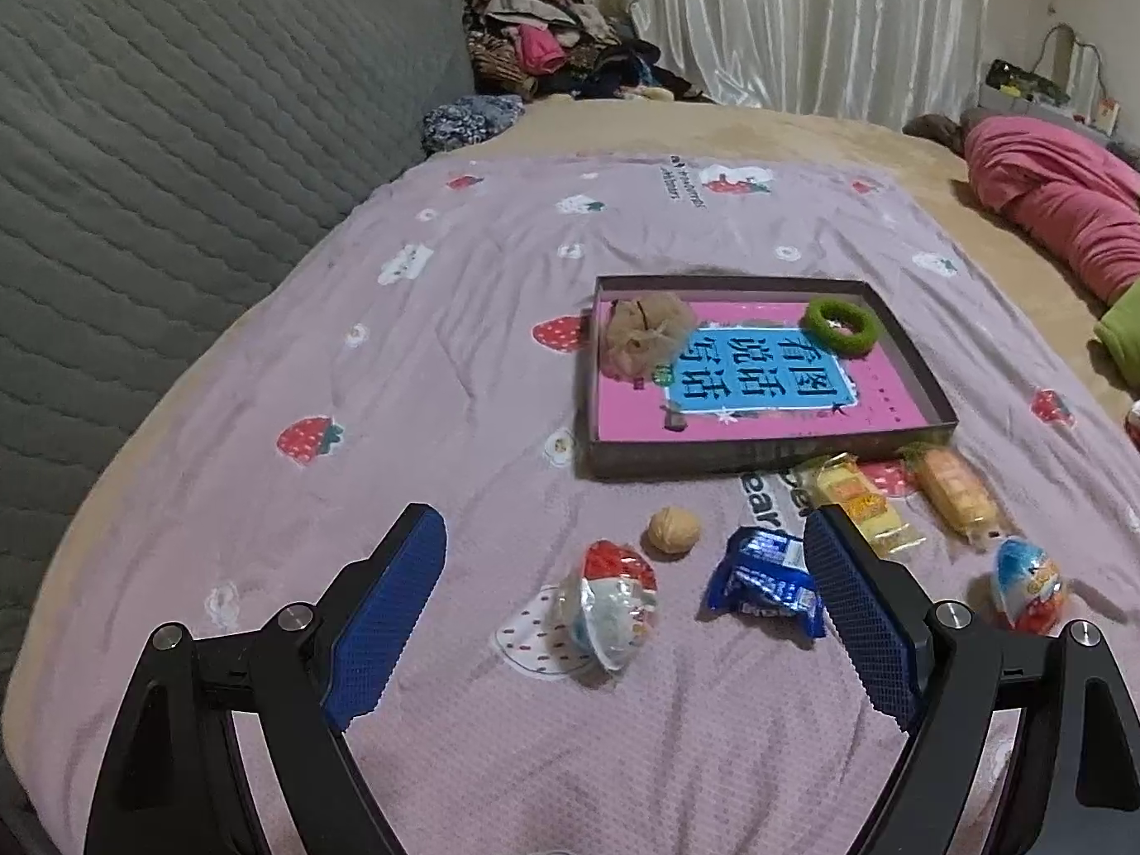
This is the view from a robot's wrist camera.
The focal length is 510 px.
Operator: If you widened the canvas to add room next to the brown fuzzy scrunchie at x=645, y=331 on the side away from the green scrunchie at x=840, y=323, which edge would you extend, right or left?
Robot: left
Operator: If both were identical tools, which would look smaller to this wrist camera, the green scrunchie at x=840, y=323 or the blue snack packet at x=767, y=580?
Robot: the green scrunchie
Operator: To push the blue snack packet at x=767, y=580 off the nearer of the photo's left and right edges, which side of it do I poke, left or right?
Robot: left
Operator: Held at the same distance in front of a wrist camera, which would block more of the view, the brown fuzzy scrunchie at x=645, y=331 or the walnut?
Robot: the brown fuzzy scrunchie
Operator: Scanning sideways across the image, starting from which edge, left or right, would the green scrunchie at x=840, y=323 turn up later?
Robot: left
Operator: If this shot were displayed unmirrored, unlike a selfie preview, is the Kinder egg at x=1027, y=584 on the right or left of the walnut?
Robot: right
